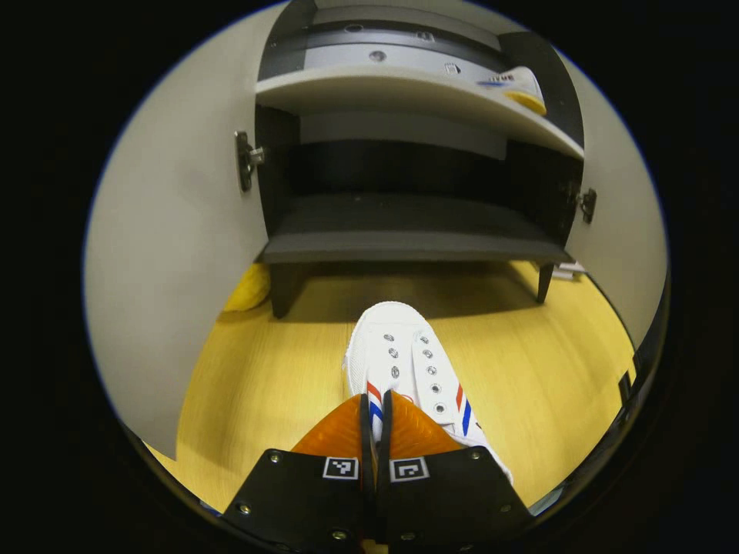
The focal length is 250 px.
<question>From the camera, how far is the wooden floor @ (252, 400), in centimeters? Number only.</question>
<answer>22.2</answer>
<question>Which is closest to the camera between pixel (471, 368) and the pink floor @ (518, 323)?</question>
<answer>can't see any pink floor</answer>
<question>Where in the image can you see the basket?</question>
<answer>not found</answer>
